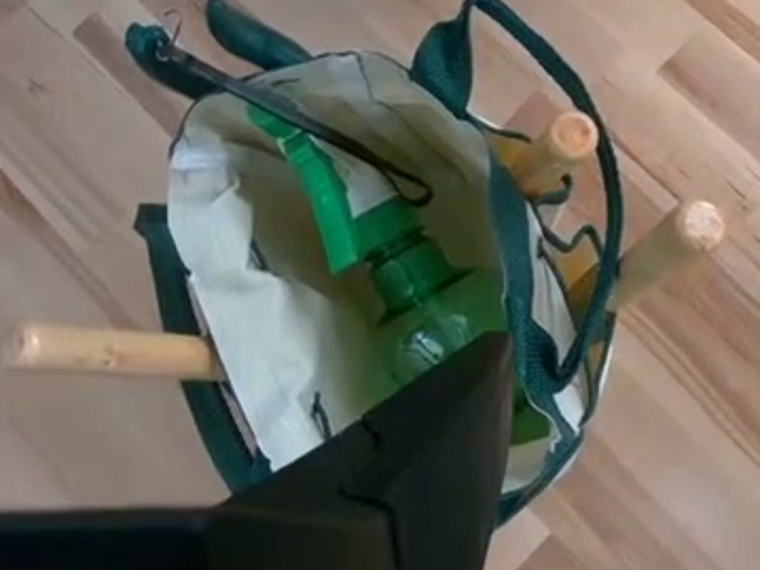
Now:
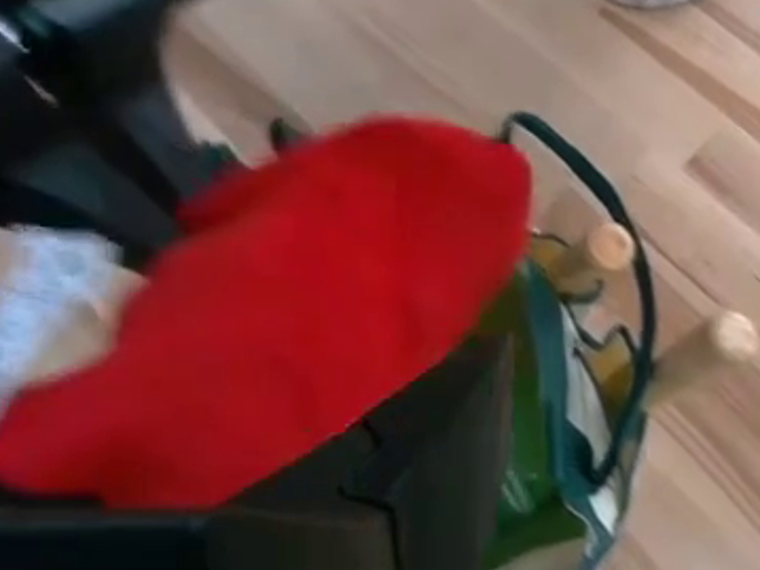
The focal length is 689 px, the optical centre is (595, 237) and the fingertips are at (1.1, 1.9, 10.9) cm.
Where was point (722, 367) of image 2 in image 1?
[688, 258]
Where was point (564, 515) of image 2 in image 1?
[529, 413]
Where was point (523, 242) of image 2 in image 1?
[483, 134]
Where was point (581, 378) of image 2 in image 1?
[547, 280]
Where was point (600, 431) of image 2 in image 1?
[566, 332]
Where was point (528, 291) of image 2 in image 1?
[489, 186]
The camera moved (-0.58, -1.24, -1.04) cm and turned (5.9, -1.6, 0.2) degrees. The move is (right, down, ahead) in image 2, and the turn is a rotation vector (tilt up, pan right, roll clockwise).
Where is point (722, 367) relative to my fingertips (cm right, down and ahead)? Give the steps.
Same point in image 1: (688, 258)
Lens distortion: small
Corrected for the turn = (688, 258) rotated by (-5.9, 1.6, -0.2) degrees = (709, 329)
Parallax in y = 329 - 367 = -38 px
Pixels from centre = 329 - 237 = 92 px
Depth = (focal length × move down - pixels from centre × move ahead) / parallax = (689 × (-1.24) - 92 × (-1.04)) / (-38) = (-854.36 - (-95.68)) / (-38) = -758.68 / (-38) = 20.0 cm
Right of the camera = (x - centre x) × depth / focal length = (722 - 595) × 20.0 / 689 = 3.7 cm
Down from the camera = (y - centre y) × depth / focal length = (367 - 237) × 20.0 / 689 = 3.8 cm
From the fingertips = (right, down, depth) - fingertips = (3.7, 3.8, 20.0) - (1.1, 1.9, 10.9) = (2.6, 1.9, 9.1) cm
Between the fingers? no
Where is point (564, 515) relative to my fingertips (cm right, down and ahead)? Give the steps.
Same point in image 1: (529, 413)
Lens distortion: small
Corrected for the turn = (529, 413) rotated by (-5.9, 1.6, -0.2) degrees = (547, 491)
Parallax in y = 491 - 515 = -24 px
Pixels from centre = 491 - 237 = 254 px
Depth = (focal length × move down - pixels from centre × move ahead) / parallax = (689 × (-1.24) - 254 × (-1.04)) / (-24) = (-854.36 - (-264.16)) / (-24) = -590.2 / (-24) = 24.6 cm
Right of the camera = (x - centre x) × depth / focal length = (564 - 595) × 24.6 / 689 = -1.1 cm
Down from the camera = (y - centre y) × depth / focal length = (515 - 237) × 24.6 / 689 = 9.9 cm
From the fingertips = (right, down, depth) - fingertips = (-1.1, 9.9, 24.6) - (1.1, 1.9, 10.9) = (-2.2, 8.0, 13.7) cm
Between the fingers? no
